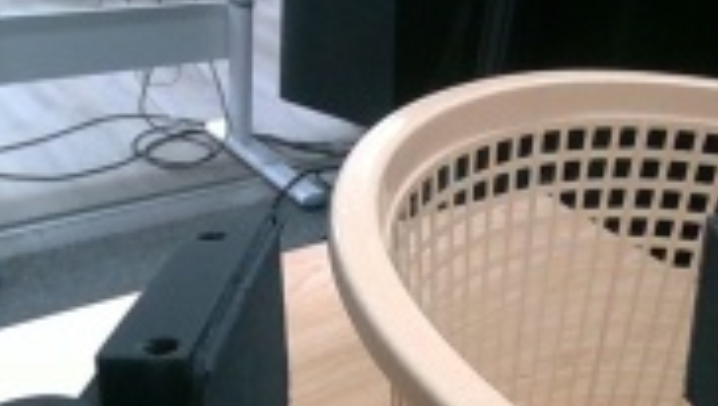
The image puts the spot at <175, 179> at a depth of 7.2 feet.
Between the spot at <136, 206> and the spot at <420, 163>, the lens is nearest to the spot at <420, 163>.
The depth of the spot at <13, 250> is 6.0 feet.
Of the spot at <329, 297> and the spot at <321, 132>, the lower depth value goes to the spot at <329, 297>.
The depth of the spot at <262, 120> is 8.4 feet.
